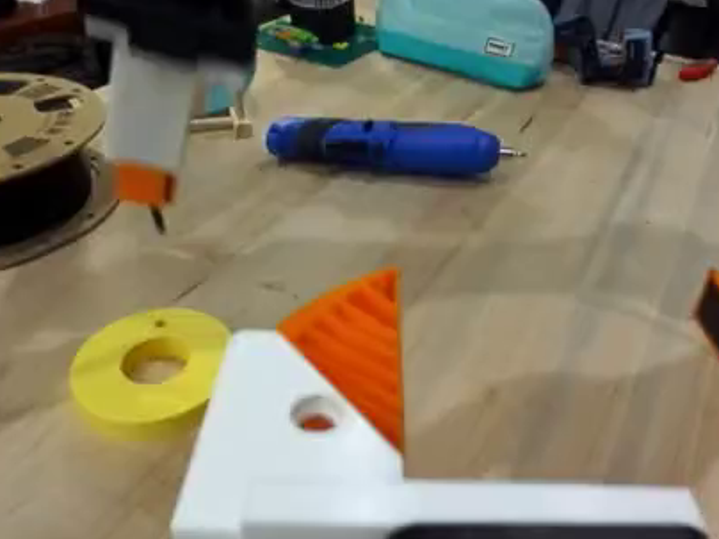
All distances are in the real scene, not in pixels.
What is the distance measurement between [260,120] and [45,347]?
0.34 meters

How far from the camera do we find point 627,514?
96mm

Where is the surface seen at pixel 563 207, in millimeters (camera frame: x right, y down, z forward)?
(174, -53, 541)

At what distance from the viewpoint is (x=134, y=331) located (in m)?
0.39

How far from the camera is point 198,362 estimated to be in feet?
1.22

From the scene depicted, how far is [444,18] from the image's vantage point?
0.76 meters

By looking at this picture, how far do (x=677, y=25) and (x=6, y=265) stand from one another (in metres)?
1.86

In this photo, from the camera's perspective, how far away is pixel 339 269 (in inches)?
18.35

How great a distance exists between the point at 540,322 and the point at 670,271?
12.7 cm

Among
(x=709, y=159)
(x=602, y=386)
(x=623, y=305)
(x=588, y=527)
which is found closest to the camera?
(x=588, y=527)

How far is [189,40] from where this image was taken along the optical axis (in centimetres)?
25.5

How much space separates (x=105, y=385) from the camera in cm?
35.6

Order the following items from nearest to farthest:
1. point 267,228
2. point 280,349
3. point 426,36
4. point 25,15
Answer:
point 280,349 < point 267,228 < point 426,36 < point 25,15

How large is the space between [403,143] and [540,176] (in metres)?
0.13

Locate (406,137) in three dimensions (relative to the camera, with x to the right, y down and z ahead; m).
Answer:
(0.041, -0.113, 0.553)

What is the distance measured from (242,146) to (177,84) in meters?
0.35

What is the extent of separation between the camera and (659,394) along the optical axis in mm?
376

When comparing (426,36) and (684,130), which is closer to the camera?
(684,130)

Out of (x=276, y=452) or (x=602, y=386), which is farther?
(x=602, y=386)

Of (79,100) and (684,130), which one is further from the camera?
(684,130)

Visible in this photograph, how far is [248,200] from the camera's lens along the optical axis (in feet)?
1.77

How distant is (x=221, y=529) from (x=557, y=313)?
1.174 ft

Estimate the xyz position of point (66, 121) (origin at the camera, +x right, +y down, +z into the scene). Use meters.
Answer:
(-0.217, -0.110, 0.494)
